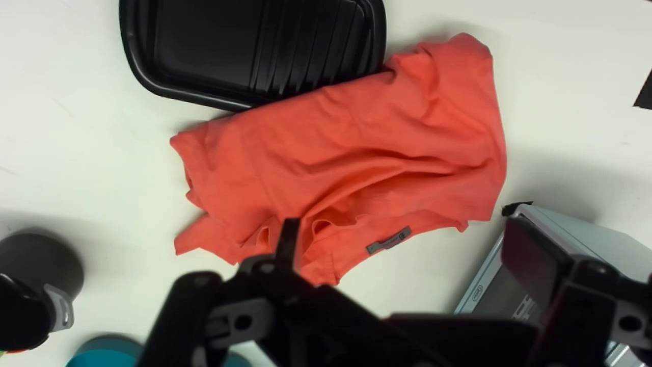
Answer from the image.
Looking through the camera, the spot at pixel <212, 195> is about 0.428 m away.
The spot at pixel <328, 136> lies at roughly 0.416 m from the camera.
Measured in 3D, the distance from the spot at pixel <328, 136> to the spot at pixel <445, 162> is 0.149 m.
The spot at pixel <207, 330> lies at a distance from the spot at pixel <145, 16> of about 0.359 m.
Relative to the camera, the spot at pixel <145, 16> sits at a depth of 0.357 m.
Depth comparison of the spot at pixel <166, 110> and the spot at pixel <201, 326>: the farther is the spot at pixel <166, 110>.
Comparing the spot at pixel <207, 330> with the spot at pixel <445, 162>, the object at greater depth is the spot at pixel <445, 162>.
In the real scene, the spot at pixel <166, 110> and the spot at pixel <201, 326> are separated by 0.377 m, point to point.
